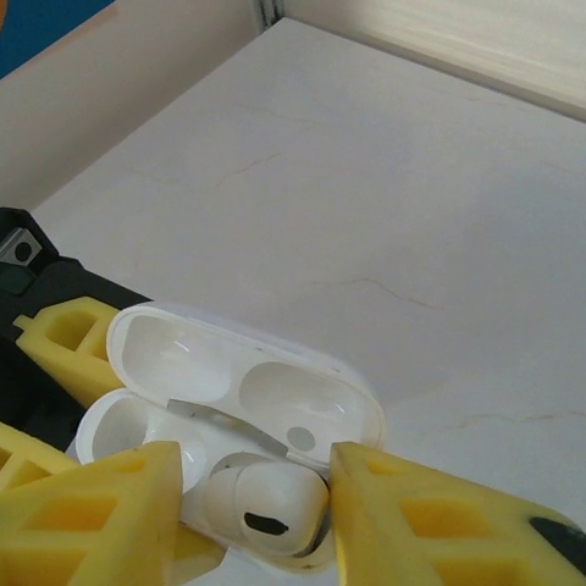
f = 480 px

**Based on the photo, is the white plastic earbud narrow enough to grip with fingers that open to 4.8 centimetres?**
Yes.

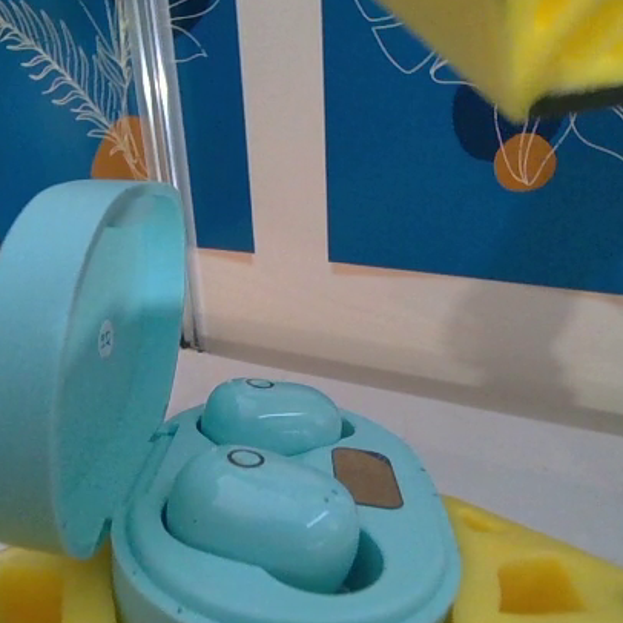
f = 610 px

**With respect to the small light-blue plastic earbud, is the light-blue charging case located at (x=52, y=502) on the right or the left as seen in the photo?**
left

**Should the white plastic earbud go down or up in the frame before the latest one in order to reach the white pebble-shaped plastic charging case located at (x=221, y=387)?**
up

